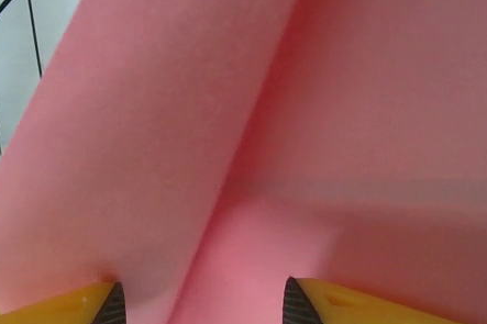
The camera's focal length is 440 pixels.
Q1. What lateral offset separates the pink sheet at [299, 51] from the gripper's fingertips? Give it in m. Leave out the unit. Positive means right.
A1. 0.020

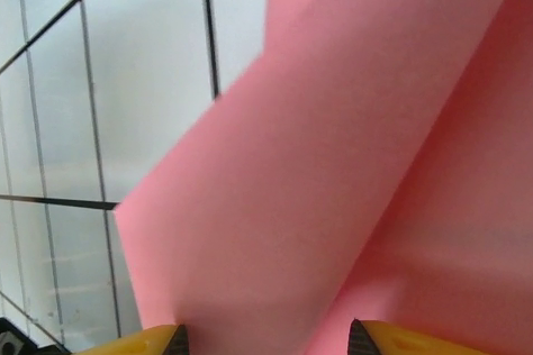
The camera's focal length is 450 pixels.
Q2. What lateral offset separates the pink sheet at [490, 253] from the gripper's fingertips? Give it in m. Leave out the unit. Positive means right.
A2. 0.040

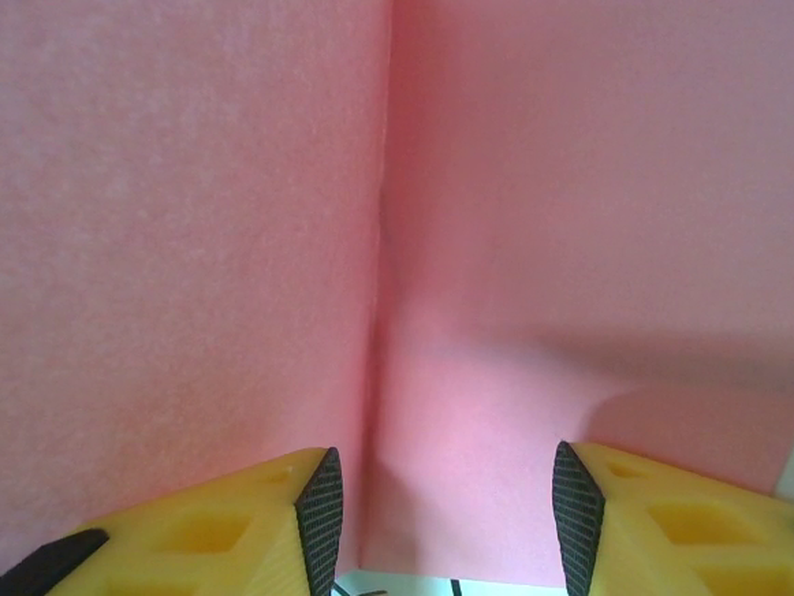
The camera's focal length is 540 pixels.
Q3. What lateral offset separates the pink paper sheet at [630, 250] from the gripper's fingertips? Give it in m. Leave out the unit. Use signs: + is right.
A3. 0.027

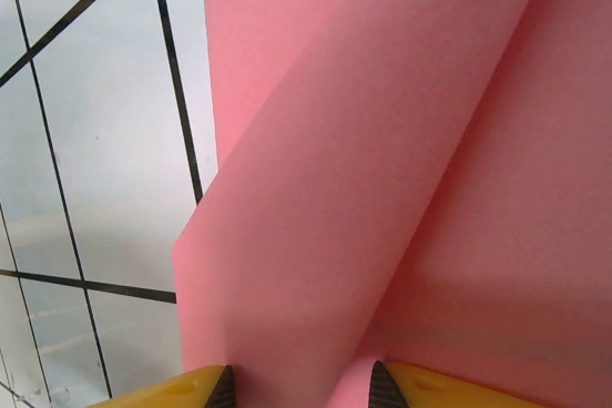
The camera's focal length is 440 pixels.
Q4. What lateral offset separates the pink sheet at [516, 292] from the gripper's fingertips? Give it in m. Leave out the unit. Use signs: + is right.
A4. 0.034

